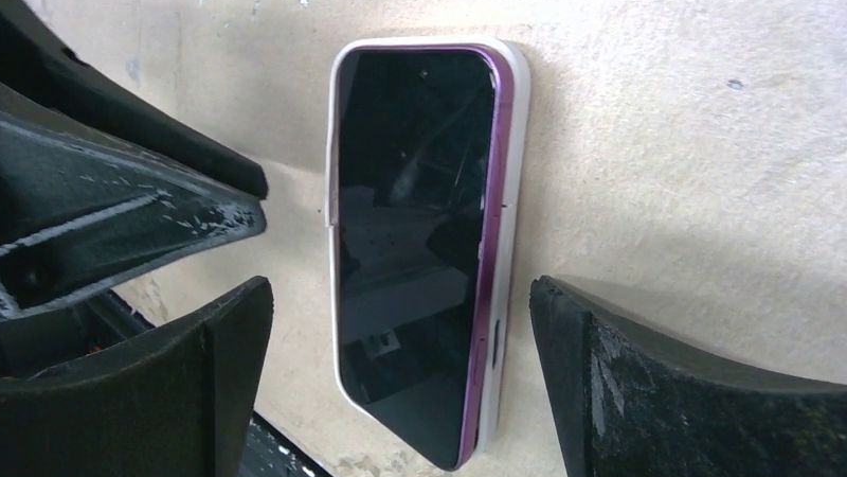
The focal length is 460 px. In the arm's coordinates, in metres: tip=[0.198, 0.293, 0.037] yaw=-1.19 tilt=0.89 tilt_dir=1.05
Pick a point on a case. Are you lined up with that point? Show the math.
Case: pixel (514, 136)
Going straight down, the gripper lands at: (419, 277)
Gap right in the image: about 0.029 m
Gap up in the image: about 0.048 m
Image right, in the arm's axes = (cos(yaw), sin(yaw)) = (cos(-1.19), sin(-1.19)) = (0.372, -0.928)
Image up, in the arm's axes = (-sin(yaw), cos(yaw)) = (0.928, 0.372)
Move = gap right * image right + gap up * image up = 0.029 * (0.372, -0.928) + 0.048 * (0.928, 0.372) = (0.055, -0.009) m
Goal = tip + move = (0.198, 0.293) + (0.055, -0.009) = (0.253, 0.284) m
Length of the move = sqrt(0.055^2 + (-0.009)^2) = 0.056 m
Lined up (within 0.02 m)? 0.056 >= 0.02, so no
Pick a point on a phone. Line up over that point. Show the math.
Phone: pixel (415, 221)
Going straight down, the gripper lands at: (419, 277)
Gap right in the image: about -0.002 m
Gap up in the image: about 0.020 m
Image right, in the arm's axes = (cos(yaw), sin(yaw)) = (cos(-1.19), sin(-1.19)) = (0.372, -0.928)
Image up, in the arm's axes = (-sin(yaw), cos(yaw)) = (0.928, 0.372)
Move = gap right * image right + gap up * image up = -0.002 * (0.372, -0.928) + 0.020 * (0.928, 0.372) = (0.018, 0.009) m
Goal = tip + move = (0.198, 0.293) + (0.018, 0.009) = (0.216, 0.302) m
Length of the move = sqrt(0.018^2 + 0.009^2) = 0.02012 m
Lined up to begin with (within 0.02 m)? 0.02012 >= 0.02, so no
